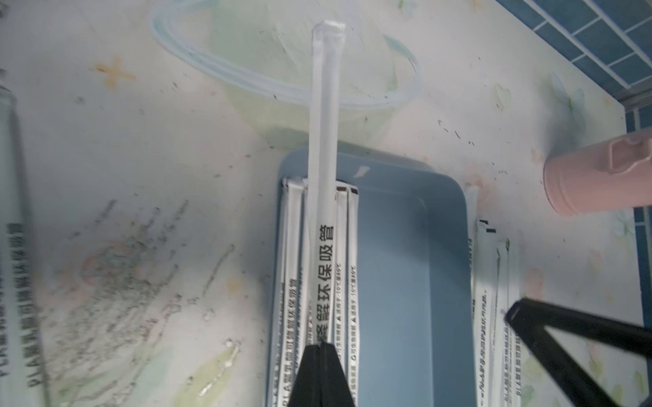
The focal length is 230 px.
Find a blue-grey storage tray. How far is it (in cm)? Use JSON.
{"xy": [417, 370], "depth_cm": 22.5}
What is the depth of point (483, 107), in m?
0.316
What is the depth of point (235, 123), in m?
0.193
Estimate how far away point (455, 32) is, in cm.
31.4
